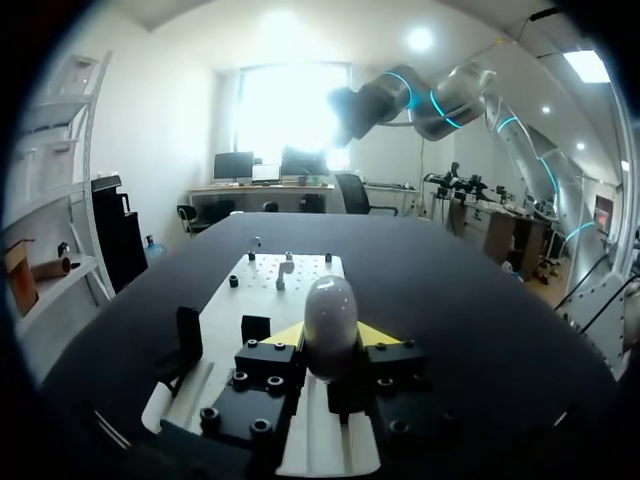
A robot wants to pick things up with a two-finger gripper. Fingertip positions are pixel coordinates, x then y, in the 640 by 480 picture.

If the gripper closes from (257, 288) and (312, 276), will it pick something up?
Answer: Yes

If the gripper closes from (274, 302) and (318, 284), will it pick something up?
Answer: No

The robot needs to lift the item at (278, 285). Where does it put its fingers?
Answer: [[273, 278], [297, 286]]

